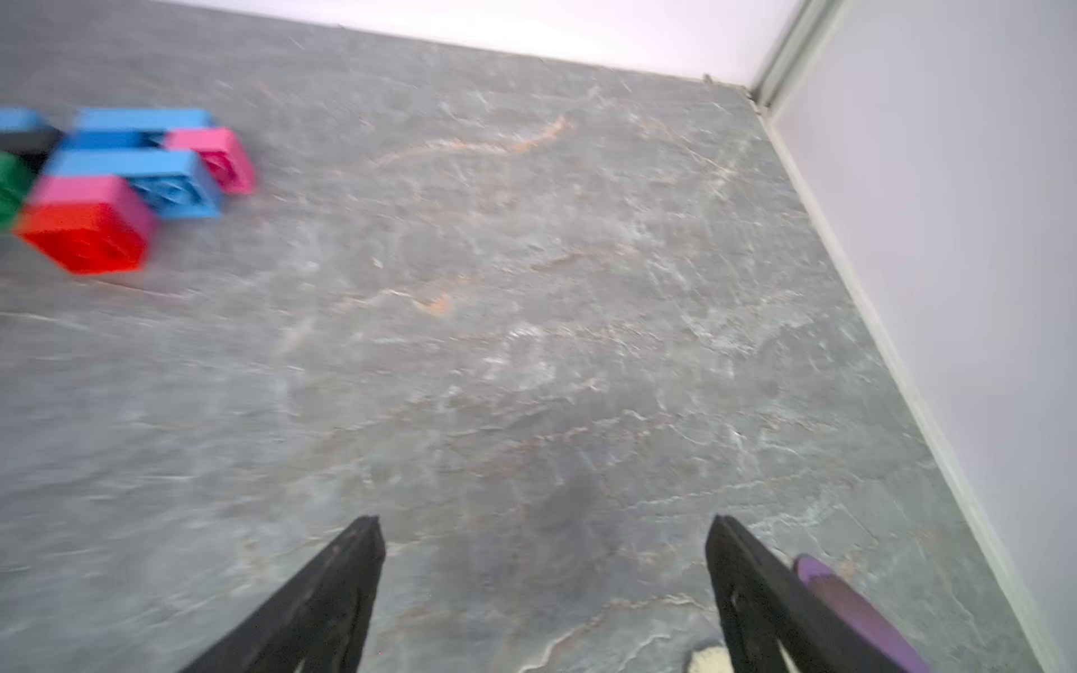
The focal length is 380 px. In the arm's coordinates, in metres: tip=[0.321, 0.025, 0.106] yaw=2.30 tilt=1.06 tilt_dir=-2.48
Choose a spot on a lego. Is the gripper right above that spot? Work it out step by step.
Lego: pixel (117, 181)
Going straight down, the gripper lands at: (517, 567)
Offset right in the image: about -0.232 m
Offset up in the image: about 0.163 m
Image right, in the arm's axes = (cos(yaw), sin(yaw)) = (cos(2.30), sin(2.30)) = (-0.666, 0.746)
Image up, in the arm's axes = (-sin(yaw), cos(yaw)) = (-0.746, -0.666)
Move = offset right * image right + offset up * image up = -0.232 * (-0.666, 0.746) + 0.163 * (-0.746, -0.666) = (0.033, -0.282) m
New position = tip + move = (0.321, 0.025) + (0.033, -0.282) = (0.354, -0.257) m
Distance to move = sqrt(0.033^2 + (-0.282)^2) = 0.284 m
Lined up (within 0.02 m)? 0.284 >= 0.02, so no
